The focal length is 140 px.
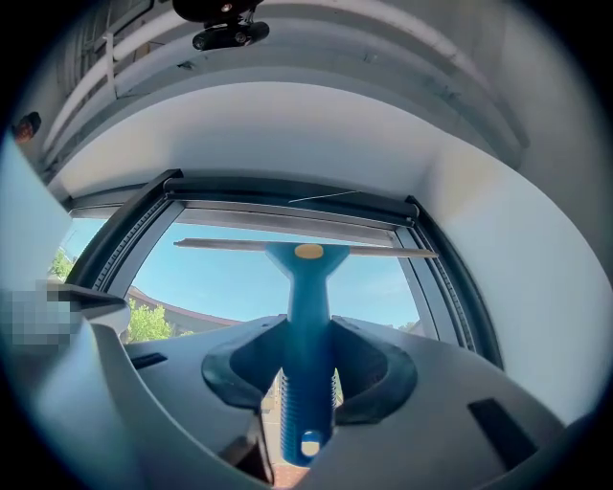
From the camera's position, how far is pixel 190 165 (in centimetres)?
33.7

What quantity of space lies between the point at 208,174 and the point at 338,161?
1.289 feet

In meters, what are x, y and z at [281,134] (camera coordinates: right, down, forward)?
(-0.070, -0.279, 0.307)

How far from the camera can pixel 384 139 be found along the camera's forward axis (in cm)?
30.6

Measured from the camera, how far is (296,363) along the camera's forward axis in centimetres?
8.3

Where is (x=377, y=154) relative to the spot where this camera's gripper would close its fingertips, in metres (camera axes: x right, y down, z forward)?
(0.197, -0.305, 0.232)

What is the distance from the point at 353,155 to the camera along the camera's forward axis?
0.347 meters

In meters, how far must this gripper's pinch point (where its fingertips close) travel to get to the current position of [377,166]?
0.433

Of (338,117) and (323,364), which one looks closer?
(323,364)

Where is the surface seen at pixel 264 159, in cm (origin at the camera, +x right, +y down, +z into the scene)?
(-12.1, -23.6, 35.3)

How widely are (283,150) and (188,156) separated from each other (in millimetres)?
296

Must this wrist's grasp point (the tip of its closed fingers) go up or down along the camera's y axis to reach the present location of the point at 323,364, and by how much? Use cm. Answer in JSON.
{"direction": "down", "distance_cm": 2.9}

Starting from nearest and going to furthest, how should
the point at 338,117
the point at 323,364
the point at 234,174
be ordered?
the point at 323,364 → the point at 338,117 → the point at 234,174

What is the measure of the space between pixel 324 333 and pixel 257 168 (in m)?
0.426

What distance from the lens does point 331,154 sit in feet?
1.140

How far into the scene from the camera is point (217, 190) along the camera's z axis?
33.3 cm

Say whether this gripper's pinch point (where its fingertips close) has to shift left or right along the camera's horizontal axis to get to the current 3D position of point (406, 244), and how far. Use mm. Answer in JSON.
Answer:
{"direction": "right", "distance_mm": 320}

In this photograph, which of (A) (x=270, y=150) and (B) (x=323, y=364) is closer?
(B) (x=323, y=364)

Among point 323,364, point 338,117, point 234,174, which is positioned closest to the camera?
point 323,364

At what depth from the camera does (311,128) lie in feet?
0.979

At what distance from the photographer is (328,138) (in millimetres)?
316

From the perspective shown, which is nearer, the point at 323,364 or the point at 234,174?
the point at 323,364

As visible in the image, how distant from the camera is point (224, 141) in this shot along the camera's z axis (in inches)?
11.99

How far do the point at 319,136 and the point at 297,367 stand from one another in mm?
428

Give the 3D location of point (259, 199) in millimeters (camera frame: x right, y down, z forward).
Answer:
(-129, -119, 354)

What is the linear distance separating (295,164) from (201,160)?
283mm

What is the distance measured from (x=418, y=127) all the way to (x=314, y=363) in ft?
1.724
